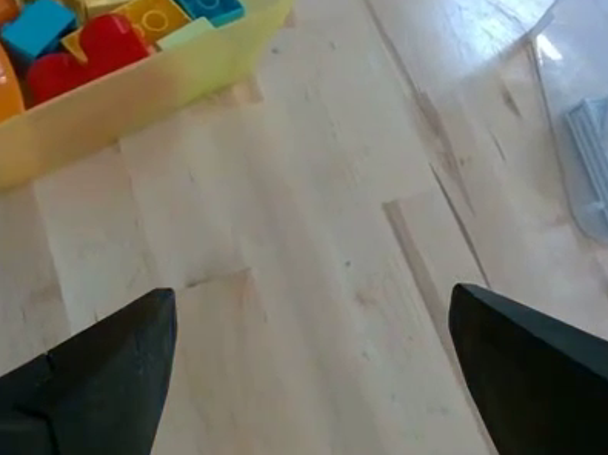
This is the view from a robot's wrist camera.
the yellow tray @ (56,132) depth	224 millimetres.
alignment offset from the tool axis to the yellow tray	110 millimetres left; 17 millimetres up.
